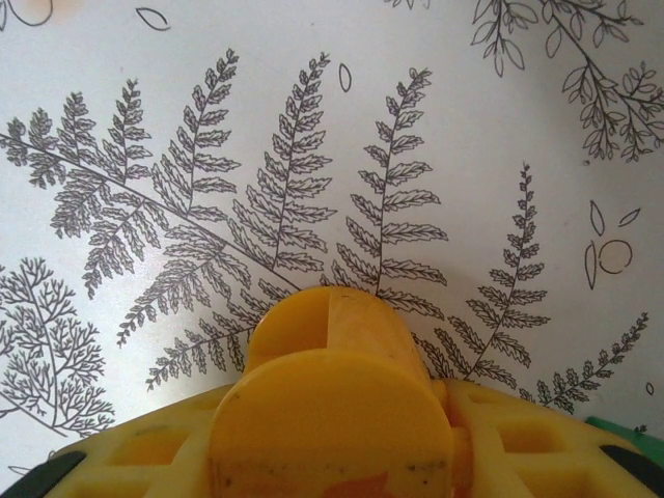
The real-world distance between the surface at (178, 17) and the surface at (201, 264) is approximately 2 inches.
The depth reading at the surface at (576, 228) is 3 inches.
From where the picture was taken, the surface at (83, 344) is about 4 inches away.
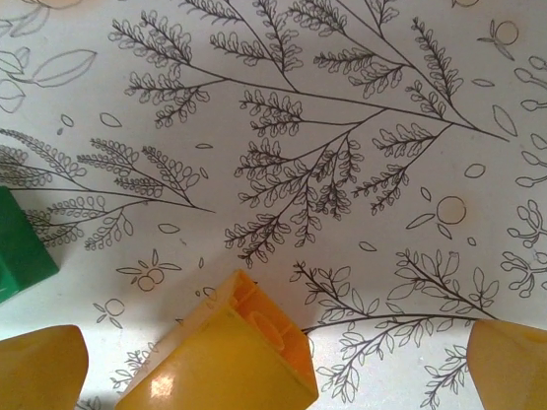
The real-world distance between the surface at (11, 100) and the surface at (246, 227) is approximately 3 inches.
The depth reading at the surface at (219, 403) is 4 inches.
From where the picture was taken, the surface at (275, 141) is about 5 inches away.
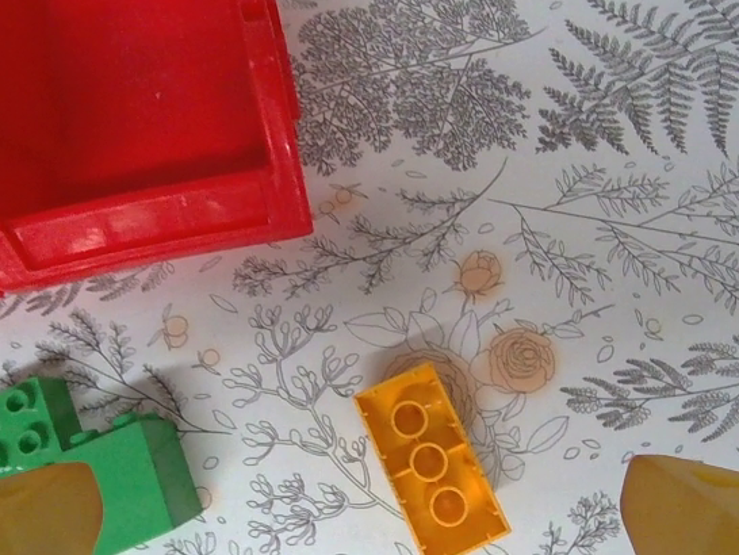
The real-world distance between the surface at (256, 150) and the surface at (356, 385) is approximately 4 inches.
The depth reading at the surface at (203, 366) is 8 inches.
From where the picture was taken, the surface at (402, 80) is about 10 inches away.
